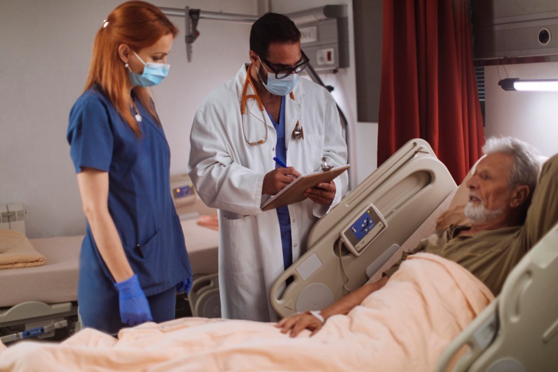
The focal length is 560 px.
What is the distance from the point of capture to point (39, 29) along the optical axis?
3027mm

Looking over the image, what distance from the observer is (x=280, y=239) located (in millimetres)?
2232

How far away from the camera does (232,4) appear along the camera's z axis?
3.88 m

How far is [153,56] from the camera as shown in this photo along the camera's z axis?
180 centimetres

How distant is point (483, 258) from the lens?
1833 millimetres

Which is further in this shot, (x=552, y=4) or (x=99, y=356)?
(x=552, y=4)

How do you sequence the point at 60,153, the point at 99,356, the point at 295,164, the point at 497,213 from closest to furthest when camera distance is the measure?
1. the point at 99,356
2. the point at 497,213
3. the point at 295,164
4. the point at 60,153

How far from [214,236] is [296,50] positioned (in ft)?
4.65

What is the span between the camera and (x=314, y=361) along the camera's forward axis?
1478mm

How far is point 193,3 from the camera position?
369 cm

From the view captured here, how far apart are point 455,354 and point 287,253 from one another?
86 cm

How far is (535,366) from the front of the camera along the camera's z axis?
159 cm

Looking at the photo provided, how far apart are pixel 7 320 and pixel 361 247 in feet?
5.35

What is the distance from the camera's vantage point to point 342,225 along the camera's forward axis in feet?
7.14

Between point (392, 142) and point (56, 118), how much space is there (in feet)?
5.97

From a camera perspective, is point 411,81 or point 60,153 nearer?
point 411,81

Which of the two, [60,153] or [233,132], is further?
[60,153]

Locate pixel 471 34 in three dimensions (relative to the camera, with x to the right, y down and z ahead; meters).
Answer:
(0.89, -0.70, 2.62)

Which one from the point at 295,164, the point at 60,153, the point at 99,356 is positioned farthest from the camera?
the point at 60,153

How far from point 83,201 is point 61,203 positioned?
1585mm

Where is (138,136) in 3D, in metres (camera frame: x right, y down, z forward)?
(-0.45, -0.16, 1.81)

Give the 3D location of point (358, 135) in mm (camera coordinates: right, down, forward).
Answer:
(484, -307, 3447)

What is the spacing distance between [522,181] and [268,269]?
978 millimetres
